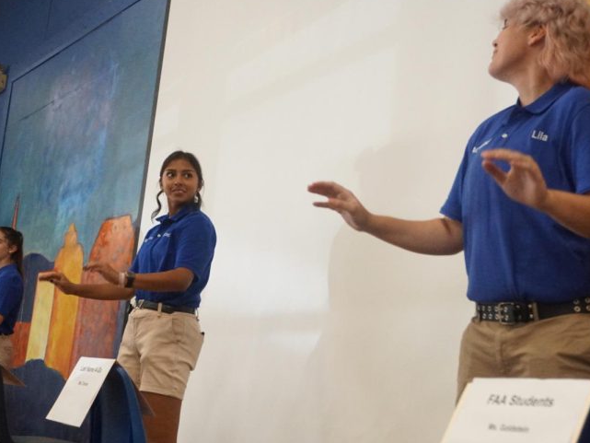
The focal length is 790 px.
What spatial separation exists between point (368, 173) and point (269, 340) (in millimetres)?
844

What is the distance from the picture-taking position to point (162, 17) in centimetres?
470

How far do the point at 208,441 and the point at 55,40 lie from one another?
3981 millimetres

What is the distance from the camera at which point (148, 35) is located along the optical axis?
15.8 feet

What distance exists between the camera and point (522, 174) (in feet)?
3.96

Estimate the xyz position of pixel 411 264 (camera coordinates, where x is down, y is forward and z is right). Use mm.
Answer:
(148, 2709, 401)

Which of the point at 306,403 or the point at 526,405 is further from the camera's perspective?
the point at 306,403

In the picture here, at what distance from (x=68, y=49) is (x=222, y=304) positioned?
320cm

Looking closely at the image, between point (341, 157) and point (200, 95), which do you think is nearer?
point (341, 157)

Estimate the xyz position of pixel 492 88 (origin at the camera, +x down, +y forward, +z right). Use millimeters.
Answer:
(-427, 2540, 638)

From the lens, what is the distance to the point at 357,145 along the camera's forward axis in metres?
3.05

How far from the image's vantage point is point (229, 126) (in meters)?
3.88

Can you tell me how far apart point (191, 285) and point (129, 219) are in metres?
1.85

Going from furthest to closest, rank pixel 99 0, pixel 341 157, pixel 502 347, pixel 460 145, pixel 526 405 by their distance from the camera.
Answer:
pixel 99 0, pixel 341 157, pixel 460 145, pixel 502 347, pixel 526 405

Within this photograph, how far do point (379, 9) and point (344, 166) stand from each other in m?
0.63

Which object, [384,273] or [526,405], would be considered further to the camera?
[384,273]

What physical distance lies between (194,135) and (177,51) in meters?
0.62

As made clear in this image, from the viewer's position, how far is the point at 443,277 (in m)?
2.58

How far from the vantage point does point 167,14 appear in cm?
462

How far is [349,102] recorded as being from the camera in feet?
10.3

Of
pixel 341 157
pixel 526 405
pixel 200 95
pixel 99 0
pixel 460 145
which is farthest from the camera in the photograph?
pixel 99 0

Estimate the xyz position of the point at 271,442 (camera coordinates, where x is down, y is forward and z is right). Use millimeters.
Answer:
(877, 3151, -91)

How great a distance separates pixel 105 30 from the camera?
17.8 ft
